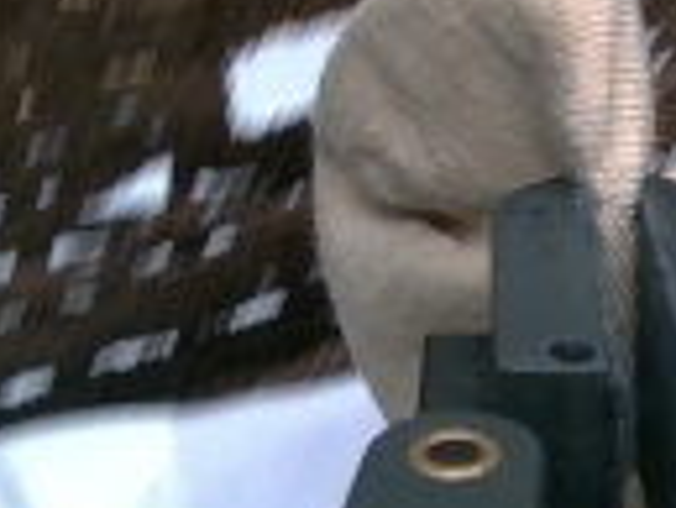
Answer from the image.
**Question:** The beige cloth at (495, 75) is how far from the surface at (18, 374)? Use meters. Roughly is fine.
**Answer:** 0.15 m

